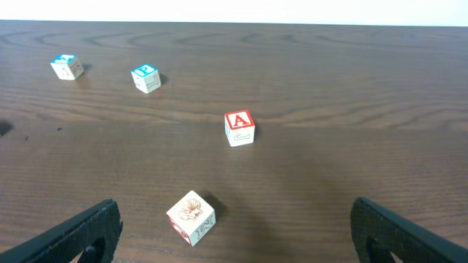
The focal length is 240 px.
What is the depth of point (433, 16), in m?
0.541
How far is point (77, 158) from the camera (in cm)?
28.2
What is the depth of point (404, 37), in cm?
50.6
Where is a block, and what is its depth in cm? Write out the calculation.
Location: (192, 218)
Edge pixels: (177, 202), (206, 231)
Span in the image = sqrt((206 - 177)^2 + (231 - 202)^2) = 41 px
Physical span ≈ 3.7 cm
Distance from the camera = focal length * physical span / span in the image = 240 * 3.7 / 41 = 21.7 cm
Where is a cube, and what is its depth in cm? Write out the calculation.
Location: (145, 74)
Edge pixels: (140, 66), (153, 90)
Span in the image = sqrt((153 - 140)^2 + (90 - 66)^2) = 27 px
Physical span ≈ 4.1 cm
Distance from the camera = focal length * physical span / span in the image = 240 * 4.1 / 27 = 36.4 cm
